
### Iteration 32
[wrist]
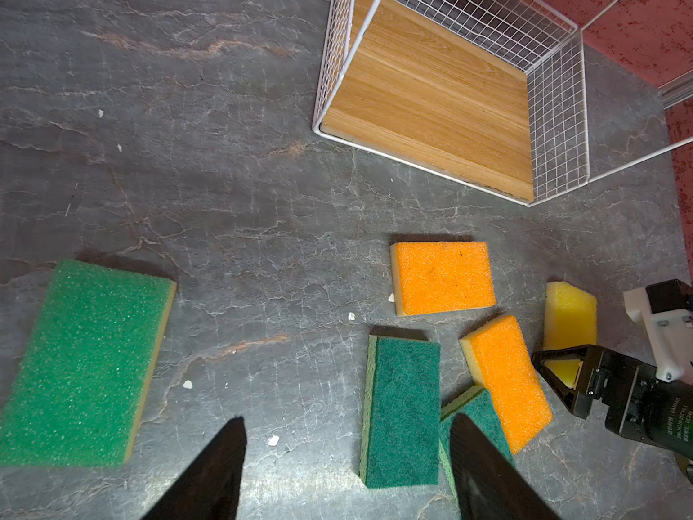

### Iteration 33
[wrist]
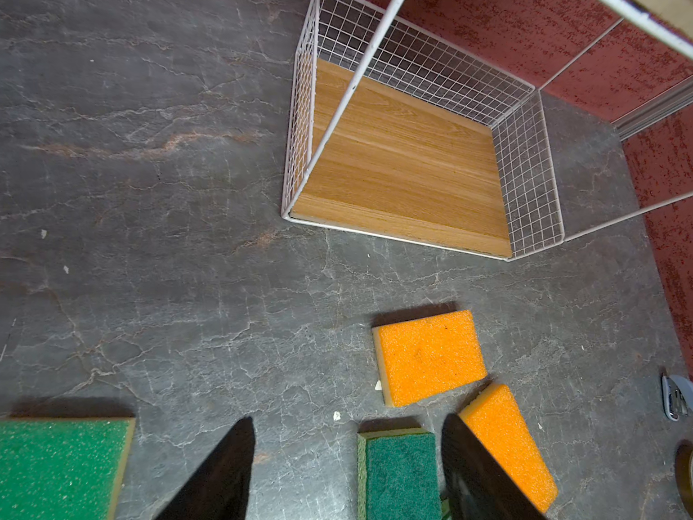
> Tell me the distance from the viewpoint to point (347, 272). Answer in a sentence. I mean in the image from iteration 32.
From where the picture was taken, point (347, 272) is about 11.7 inches away.
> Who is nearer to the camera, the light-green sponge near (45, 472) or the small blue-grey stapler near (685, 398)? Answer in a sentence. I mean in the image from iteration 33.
Checking the light-green sponge near (45, 472) against the small blue-grey stapler near (685, 398), the one with less depth is the light-green sponge.
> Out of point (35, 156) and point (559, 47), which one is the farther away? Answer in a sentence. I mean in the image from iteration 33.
Of point (35, 156) and point (559, 47), the one with the larger depth is point (559, 47).
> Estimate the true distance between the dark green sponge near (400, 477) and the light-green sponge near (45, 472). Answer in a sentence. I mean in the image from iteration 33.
The estimated distance from the light-green sponge near (45, 472) to the dark green sponge near (400, 477) is 9.4 inches.
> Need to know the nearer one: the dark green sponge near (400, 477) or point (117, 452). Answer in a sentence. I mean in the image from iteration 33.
Comparing how far the dark green sponge near (400, 477) and point (117, 452) are from the camera, the nearer is point (117, 452).
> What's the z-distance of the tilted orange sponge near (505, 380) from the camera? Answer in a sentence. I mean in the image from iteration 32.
The camera is separated from the tilted orange sponge near (505, 380) by 12.7 inches.
